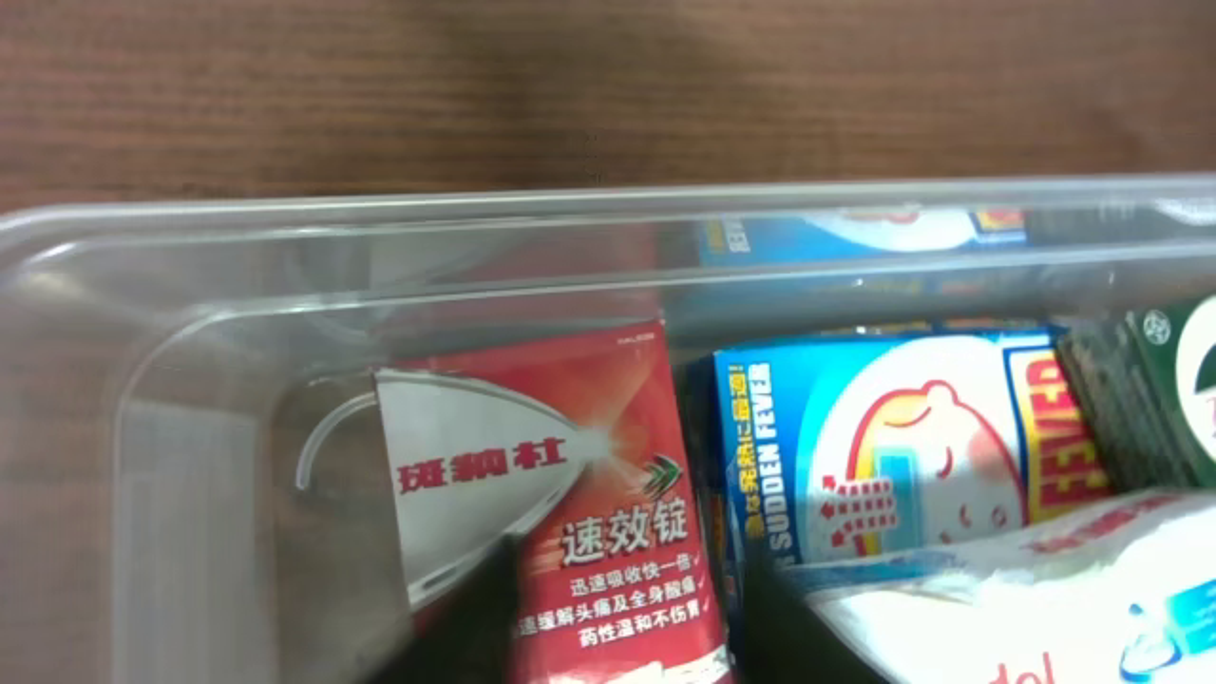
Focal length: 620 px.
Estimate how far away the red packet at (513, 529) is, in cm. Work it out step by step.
Real size: about 6.4 cm
Opposite edges: (402, 547), (693, 501)
Apparent size = sqrt((693 - 402)^2 + (547 - 501)^2) = 295 px
Distance = focal length * real size / apparent size = 620 * 6.4 / 295 = 13.5 cm
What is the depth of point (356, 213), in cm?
8.2
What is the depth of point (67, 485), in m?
0.149
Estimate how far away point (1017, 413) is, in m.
0.172
